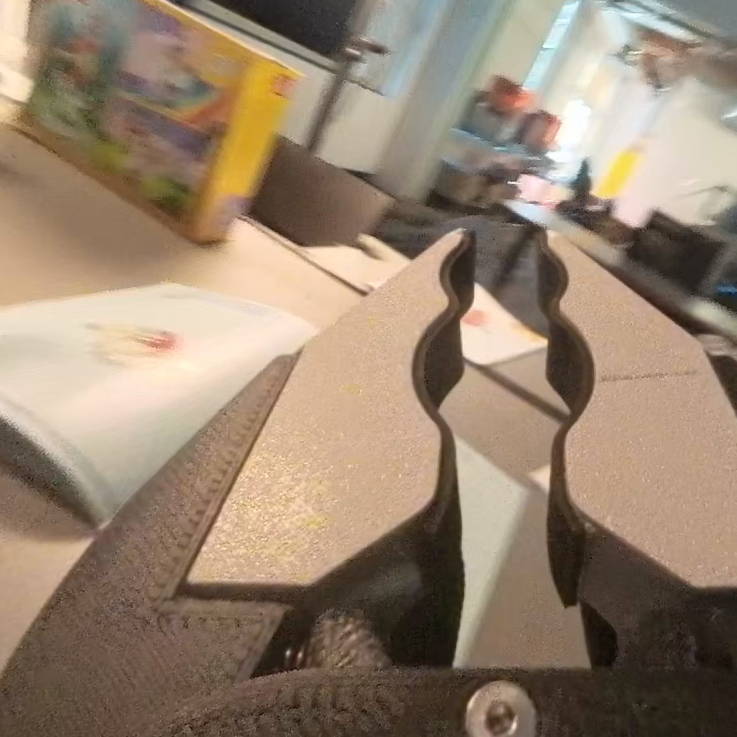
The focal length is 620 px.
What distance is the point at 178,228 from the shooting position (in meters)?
0.482

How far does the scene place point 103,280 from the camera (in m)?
0.380

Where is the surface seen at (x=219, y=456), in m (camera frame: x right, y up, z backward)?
(-0.017, -0.010, -0.087)

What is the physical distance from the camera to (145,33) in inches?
18.22

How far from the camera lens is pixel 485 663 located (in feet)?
0.780

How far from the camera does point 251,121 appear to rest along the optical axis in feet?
1.491

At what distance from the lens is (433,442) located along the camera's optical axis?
0.270 feet

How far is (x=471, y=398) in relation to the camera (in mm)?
434

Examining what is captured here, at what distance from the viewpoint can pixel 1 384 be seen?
0.257 metres

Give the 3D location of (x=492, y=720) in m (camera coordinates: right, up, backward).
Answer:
(0.011, -0.029, -0.056)

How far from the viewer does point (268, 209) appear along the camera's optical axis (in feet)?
2.131

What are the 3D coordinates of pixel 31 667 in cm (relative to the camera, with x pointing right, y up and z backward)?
(-2.9, -2.6, -7.0)
